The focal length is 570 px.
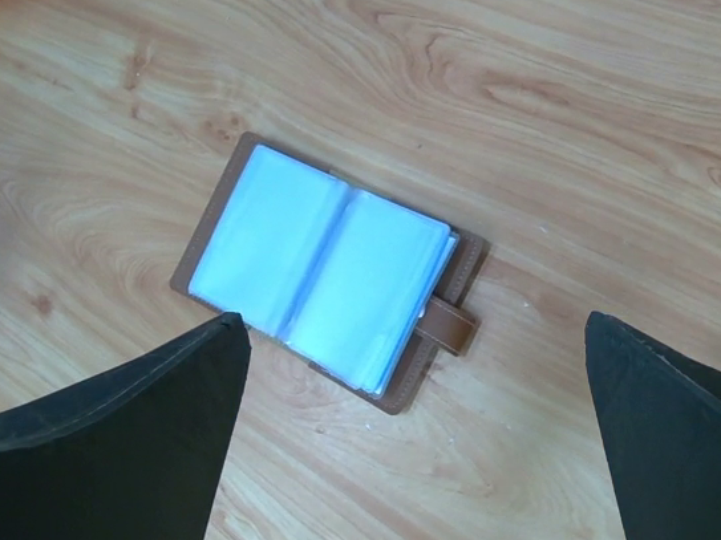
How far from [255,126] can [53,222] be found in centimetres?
15.9

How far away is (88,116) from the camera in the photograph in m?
0.407

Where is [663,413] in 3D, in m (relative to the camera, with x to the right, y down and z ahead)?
(0.054, 0.026, 0.096)

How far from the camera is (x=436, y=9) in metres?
0.329

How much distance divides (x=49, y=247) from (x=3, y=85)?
137 mm

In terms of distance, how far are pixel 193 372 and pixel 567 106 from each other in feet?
0.830

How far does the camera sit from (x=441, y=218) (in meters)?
0.311

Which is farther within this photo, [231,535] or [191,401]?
[231,535]

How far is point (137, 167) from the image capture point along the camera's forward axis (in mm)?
387

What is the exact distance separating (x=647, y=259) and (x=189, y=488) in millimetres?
240

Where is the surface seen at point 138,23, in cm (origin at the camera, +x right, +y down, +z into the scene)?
(-15.2, -17.1, 40.5)

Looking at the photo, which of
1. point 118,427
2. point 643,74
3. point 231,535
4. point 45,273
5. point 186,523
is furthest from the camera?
point 45,273

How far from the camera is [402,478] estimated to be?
0.979 ft

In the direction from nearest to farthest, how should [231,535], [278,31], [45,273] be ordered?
1. [231,535]
2. [278,31]
3. [45,273]

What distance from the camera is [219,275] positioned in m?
0.335

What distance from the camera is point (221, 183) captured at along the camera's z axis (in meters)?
0.346

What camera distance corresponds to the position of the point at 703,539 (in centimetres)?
8.3

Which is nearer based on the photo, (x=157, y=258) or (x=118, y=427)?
(x=118, y=427)

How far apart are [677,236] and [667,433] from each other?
0.206m

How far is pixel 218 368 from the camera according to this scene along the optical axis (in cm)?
13.1

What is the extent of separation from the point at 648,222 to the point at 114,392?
25.9 cm

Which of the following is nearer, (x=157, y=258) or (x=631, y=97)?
(x=631, y=97)

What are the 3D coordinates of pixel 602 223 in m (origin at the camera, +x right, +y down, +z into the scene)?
(0.124, -0.024, 0.281)
